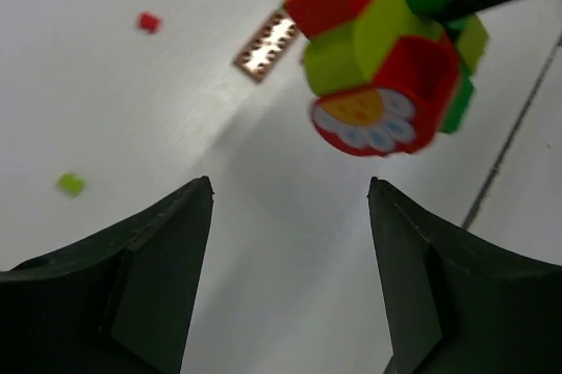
So is the orange-brown plate near (x=266, y=46) left of the fingers, or right of them?
Answer: left
How much more must the gripper move forward for its fingers to be level with the orange-brown plate near (x=266, y=46)? I need it in cm. Number only.
Answer: 21.9
